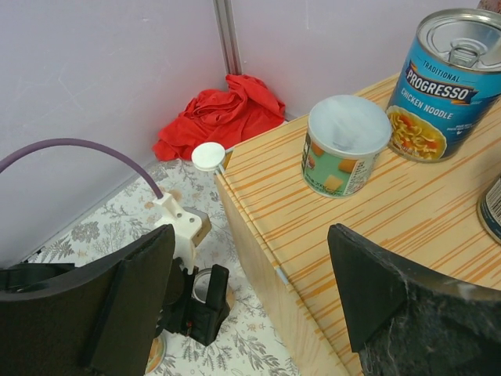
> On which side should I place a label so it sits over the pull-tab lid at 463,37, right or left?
right
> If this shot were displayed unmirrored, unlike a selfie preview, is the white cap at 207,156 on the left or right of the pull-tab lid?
left
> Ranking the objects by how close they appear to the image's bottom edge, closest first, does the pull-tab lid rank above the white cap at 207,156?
no
